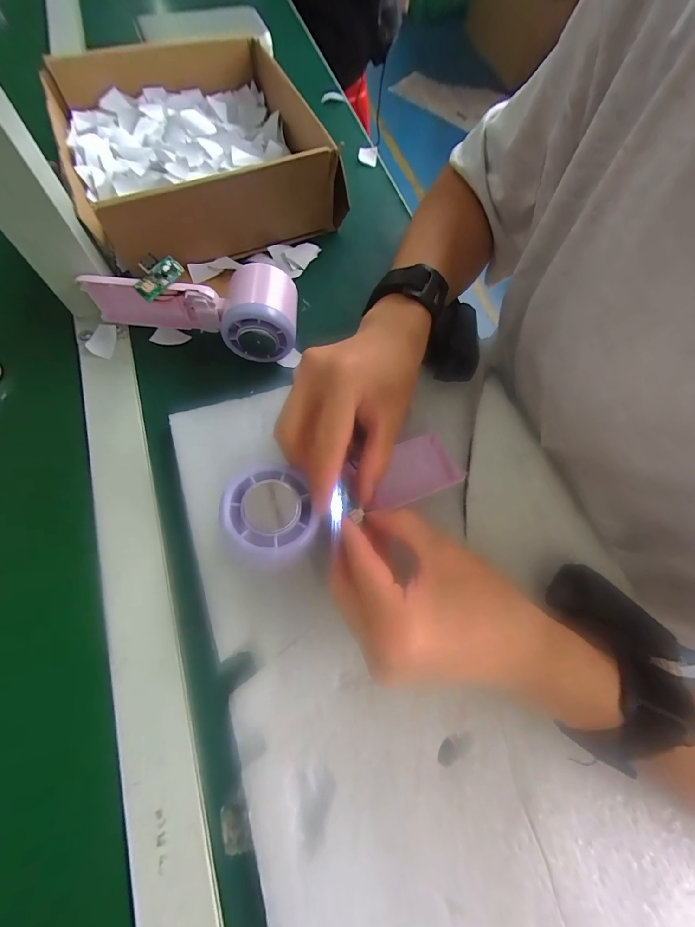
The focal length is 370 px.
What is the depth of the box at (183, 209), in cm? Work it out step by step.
Edge pixels: (65, 175), (329, 133)
Real size ≈ 25.9 cm
Size in the image = sqrt((329 - 65)^2 + (175 - 133)^2) = 267 px
Depth = focal length * real size / size in the image = 370 * 25.9 / 267 = 35.9 cm
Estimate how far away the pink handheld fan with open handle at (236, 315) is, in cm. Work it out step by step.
Edge pixels: (84, 290), (297, 290)
Real size ≈ 17.0 cm
Size in the image = 297 - 84 = 213 px
Depth = focal length * real size / size in the image = 370 * 17.0 / 213 = 29.5 cm
